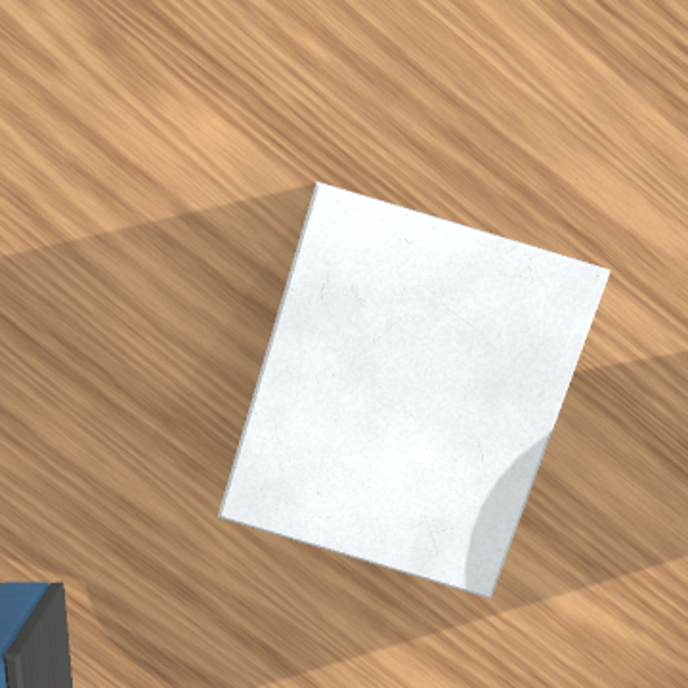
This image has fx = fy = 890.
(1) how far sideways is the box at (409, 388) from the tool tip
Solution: right: 11 mm
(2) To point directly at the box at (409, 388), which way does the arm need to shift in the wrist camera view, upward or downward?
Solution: up
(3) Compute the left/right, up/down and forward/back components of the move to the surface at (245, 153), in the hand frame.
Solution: left: 29 mm, up: 68 mm, forward: 144 mm
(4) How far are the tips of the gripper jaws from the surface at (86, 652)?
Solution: 186 mm
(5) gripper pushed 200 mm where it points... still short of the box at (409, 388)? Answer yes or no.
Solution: no
